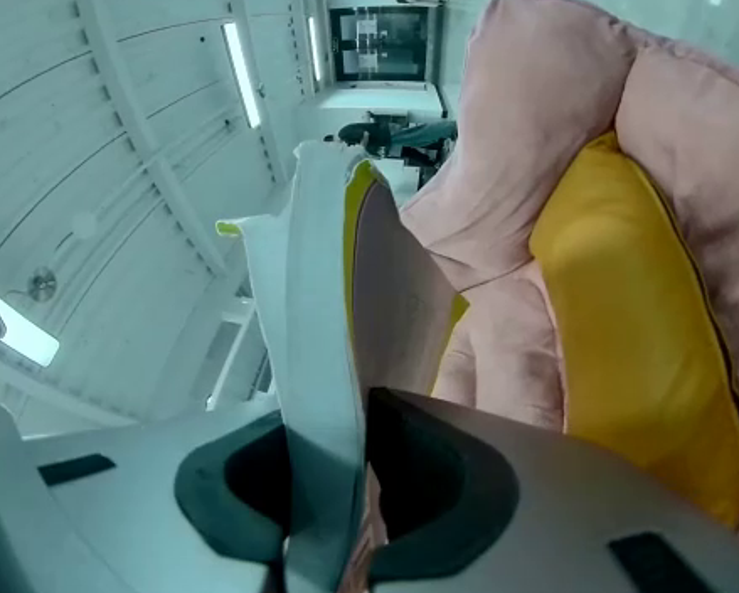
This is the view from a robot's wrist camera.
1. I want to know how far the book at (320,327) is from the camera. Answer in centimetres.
8.0 cm.
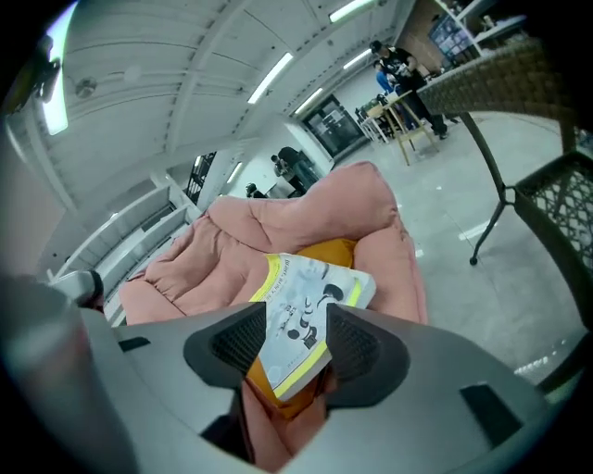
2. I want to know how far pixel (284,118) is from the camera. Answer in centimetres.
397.2 cm.
